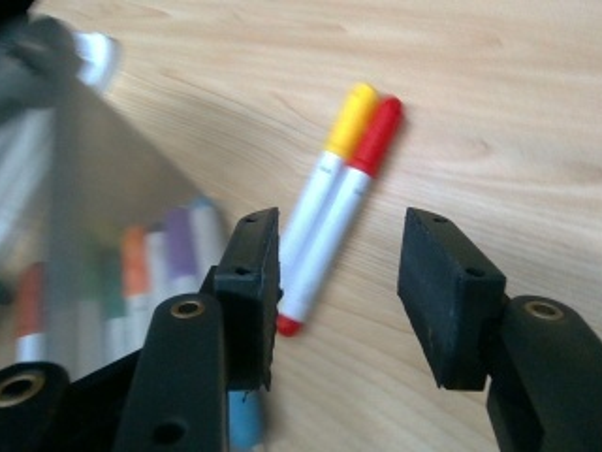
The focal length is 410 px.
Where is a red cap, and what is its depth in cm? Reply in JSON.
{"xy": [369, 155], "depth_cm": 21.1}
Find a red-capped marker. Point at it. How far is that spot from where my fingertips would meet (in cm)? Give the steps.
Where the fingertips would meet: pixel (332, 249), depth ≈ 11.2 cm
Red-capped marker: pixel (301, 287), depth ≈ 20.0 cm
Ahead = object depth - fingertip depth = 20.0 - 11.2 = 8.8 cm
Right of the fingertips ≈ -0.8 cm
Down from the fingertips ≈ 2.4 cm
Straight-line distance = √(ahead² + right² + down²) = √(8.8² + (-0.8)² + 2.4²) = 9.2 cm
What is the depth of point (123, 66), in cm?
35.4
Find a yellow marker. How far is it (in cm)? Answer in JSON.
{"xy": [360, 102], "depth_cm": 22.3}
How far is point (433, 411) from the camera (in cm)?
17.2
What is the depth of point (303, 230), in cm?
21.1
